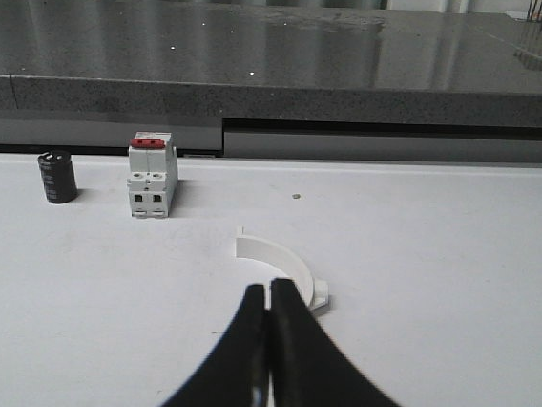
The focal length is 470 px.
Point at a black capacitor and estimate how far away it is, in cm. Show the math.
Pixel: (60, 190)
Opposite edges: (52, 150), (64, 202)
Size in the image = √((64 - 52)² + (202 - 150)²) = 53 px
Actual size ≈ 5.3 cm
Distance = focal length × actual size / size in the image = 470 × 5.3 / 53 = 47.0 cm
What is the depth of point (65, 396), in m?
0.288
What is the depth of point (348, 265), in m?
0.410
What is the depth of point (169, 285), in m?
0.379
